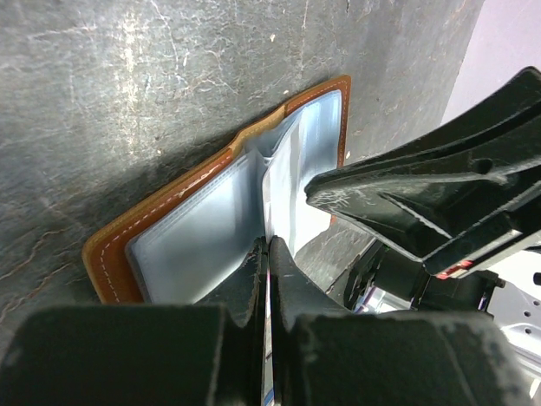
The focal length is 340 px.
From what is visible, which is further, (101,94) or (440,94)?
(440,94)

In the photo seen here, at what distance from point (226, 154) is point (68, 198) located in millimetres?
53

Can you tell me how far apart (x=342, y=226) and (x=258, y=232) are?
7.02 inches

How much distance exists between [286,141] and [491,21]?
0.613 m

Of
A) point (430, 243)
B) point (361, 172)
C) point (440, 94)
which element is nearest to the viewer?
point (361, 172)

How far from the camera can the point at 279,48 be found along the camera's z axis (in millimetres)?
134

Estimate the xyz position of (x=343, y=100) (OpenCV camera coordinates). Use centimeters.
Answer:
(4.1, -5.8, 18.9)

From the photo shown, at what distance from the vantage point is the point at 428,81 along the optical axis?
0.397 meters

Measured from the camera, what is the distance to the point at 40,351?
0.031 metres

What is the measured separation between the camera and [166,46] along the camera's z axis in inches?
3.61

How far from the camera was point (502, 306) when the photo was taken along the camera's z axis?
1.254ft

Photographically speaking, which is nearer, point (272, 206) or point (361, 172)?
point (272, 206)

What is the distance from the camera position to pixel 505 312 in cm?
37.8

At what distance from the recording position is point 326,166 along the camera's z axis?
194mm

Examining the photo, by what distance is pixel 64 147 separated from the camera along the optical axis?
7.9cm

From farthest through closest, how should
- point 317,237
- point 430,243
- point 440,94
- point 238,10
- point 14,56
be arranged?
point 440,94 → point 317,237 → point 430,243 → point 238,10 → point 14,56

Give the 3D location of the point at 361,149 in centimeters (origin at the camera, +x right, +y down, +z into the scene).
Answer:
(7.2, -4.3, 27.1)

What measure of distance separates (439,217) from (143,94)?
0.522ft

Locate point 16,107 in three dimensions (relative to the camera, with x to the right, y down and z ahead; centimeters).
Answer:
(-5.1, -1.9, 6.8)

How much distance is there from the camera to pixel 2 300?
80 mm

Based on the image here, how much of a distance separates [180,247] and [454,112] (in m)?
0.664

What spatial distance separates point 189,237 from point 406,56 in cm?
26.1
